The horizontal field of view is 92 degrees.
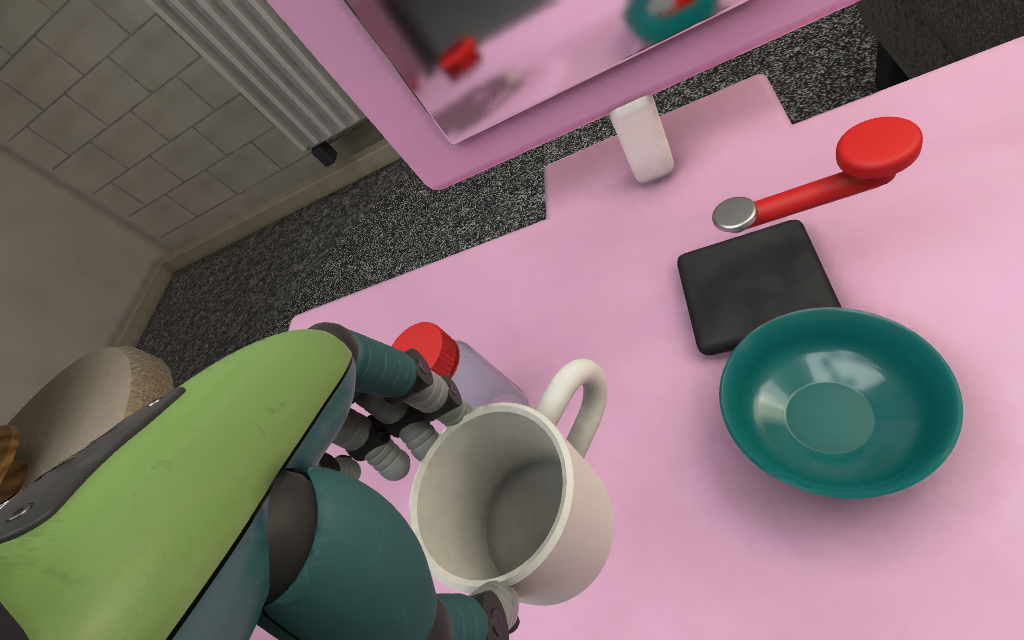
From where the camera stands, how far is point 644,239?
1.567 ft

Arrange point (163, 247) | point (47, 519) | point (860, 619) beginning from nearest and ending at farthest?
point (47, 519) < point (860, 619) < point (163, 247)

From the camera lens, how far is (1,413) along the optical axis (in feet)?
7.81

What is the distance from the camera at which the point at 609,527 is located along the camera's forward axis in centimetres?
20.5

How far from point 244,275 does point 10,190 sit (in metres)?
1.31

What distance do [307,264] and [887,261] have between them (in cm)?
242.8

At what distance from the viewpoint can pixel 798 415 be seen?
0.33 metres

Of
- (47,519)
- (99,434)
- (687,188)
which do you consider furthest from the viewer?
(99,434)

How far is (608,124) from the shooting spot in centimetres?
182.7

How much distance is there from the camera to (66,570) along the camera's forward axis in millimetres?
60

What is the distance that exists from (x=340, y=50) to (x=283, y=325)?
6.725 ft

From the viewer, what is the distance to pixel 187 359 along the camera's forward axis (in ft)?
8.27

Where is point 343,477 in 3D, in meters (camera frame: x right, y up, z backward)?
(-0.033, -0.031, -0.098)

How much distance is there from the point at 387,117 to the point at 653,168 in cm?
26.0

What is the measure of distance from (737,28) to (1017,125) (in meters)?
0.21

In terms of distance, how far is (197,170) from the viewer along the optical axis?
278.4 centimetres

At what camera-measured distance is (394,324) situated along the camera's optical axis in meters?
0.60

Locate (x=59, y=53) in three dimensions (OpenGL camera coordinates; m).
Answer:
(-2.064, 1.216, -2.248)

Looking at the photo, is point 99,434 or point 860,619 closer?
point 860,619

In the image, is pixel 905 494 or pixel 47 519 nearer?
pixel 47 519

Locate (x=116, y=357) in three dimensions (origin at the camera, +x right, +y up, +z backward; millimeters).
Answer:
(-1039, -98, -1294)

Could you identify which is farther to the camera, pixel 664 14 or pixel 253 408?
pixel 664 14

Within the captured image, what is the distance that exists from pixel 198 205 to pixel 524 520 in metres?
3.46
